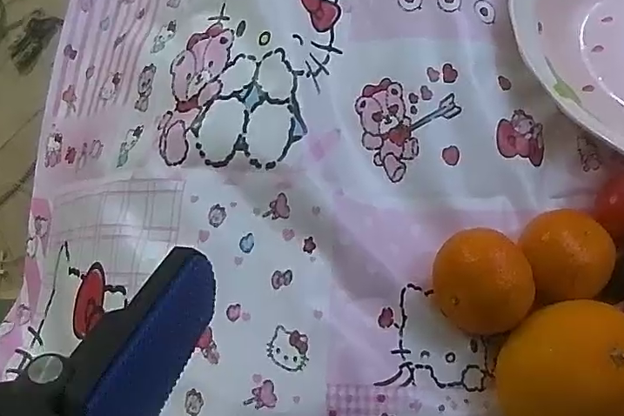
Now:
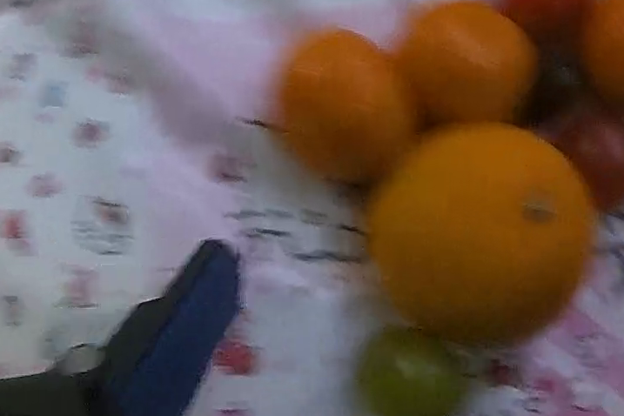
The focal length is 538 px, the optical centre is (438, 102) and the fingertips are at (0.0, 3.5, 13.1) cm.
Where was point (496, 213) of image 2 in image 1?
[589, 358]
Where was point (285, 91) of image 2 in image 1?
[436, 267]
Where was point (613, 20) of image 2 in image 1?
out of view
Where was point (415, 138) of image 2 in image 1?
[533, 309]
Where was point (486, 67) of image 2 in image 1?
[586, 262]
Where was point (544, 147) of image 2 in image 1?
[623, 317]
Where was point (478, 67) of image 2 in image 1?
[580, 262]
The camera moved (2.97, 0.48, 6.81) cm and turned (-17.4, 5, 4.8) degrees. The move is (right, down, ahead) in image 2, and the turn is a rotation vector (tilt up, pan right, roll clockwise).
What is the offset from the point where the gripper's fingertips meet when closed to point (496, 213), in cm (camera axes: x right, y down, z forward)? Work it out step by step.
In image 1: (589, 358)
Lens distortion: too large to triangulate
Depth ≈ 12.4 cm
Right of the camera = (x − centre x) × depth ÷ focal length = (496 − 438) × 12.4 ÷ 538 = 1.3 cm
Down from the camera = (y − centre y) × depth ÷ focal length = (213 − 102) × 12.4 ÷ 538 = 2.6 cm
From the fingertips = (right, down, depth) − fingertips = (1.3, 2.6, 12.4) − (0.0, 3.5, 13.1) = (1.3, -0.9, -0.7) cm
Would closing now pinch that exact spot? maybe
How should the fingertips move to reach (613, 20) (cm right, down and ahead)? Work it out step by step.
In image 1: out of view, so can't triangulate
Depth ≈ 16.2 cm
Right of the camera ≈ 5.5 cm
Down from the camera ≈ -2.6 cm
From the fingertips = (right, down, depth) − fingertips = (5.5, -2.6, 16.2) − (0.0, 3.5, 13.1) = (5.5, -6.1, 3.1) cm
Would closing now pinch that exact spot? no
